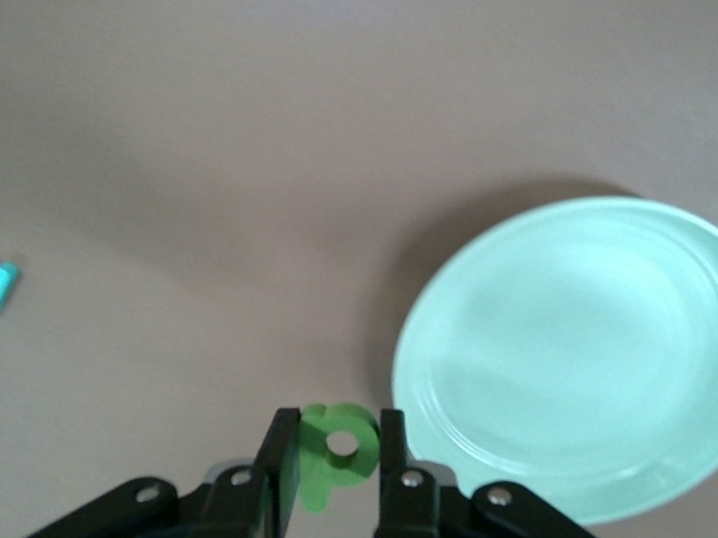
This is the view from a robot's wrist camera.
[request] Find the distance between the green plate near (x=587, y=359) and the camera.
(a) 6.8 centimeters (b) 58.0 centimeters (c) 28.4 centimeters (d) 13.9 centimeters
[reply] c
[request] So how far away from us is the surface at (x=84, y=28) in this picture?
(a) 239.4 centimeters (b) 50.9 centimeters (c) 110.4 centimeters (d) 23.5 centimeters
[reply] d
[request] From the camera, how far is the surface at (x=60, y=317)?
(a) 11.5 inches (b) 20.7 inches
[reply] a
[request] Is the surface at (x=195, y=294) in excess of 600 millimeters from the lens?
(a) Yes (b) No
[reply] b
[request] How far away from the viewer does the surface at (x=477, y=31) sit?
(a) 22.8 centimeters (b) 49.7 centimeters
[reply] a
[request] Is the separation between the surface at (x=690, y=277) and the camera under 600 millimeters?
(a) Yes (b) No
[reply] a
